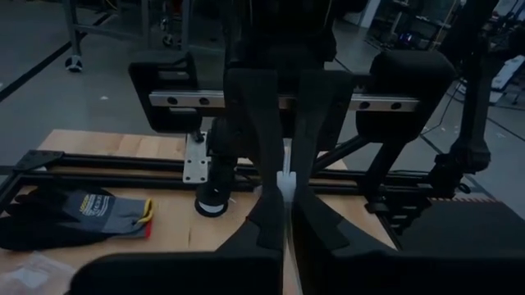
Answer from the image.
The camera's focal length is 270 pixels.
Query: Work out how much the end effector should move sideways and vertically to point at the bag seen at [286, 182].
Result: 0.1 centimeters to the left / 0.6 centimeters up
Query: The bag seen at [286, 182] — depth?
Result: 10.9 centimeters
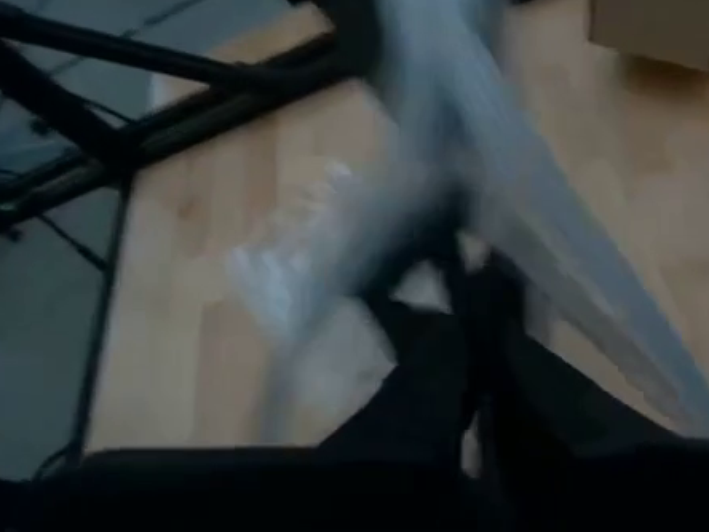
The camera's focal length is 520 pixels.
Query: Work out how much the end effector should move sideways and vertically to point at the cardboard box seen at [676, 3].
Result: 17.2 centimeters to the right / 8.9 centimeters up
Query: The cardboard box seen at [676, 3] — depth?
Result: 36.4 centimeters
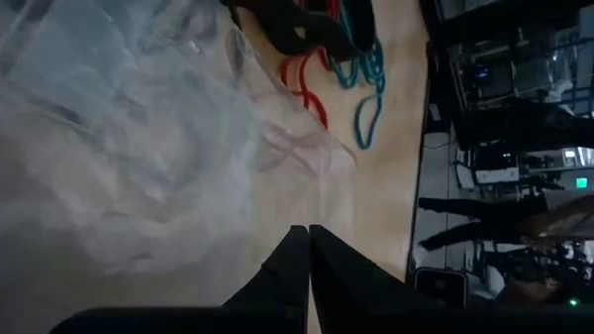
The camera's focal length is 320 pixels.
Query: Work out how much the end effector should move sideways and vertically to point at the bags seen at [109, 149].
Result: 6.2 centimeters to the left / 3.1 centimeters up
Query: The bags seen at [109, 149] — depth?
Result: 9.7 centimeters
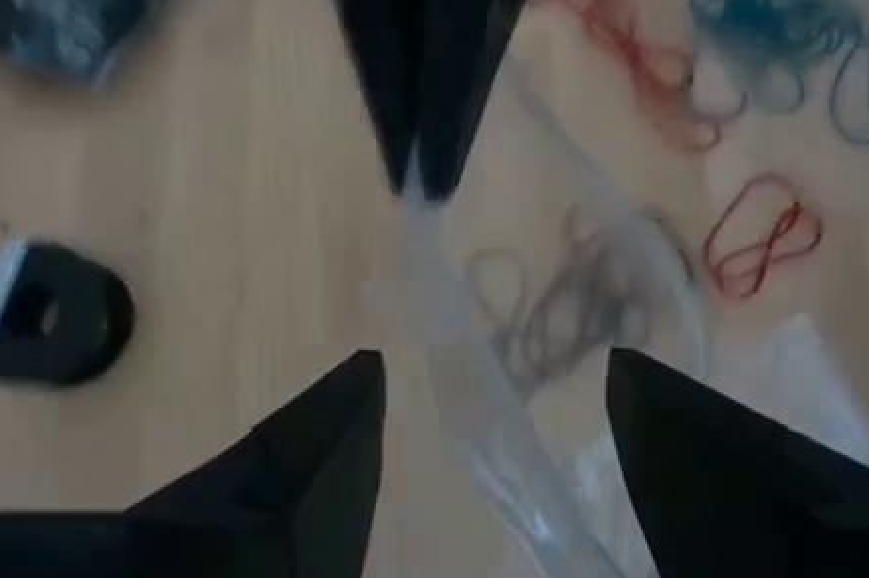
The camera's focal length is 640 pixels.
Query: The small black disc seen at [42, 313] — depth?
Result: 30.0 centimeters
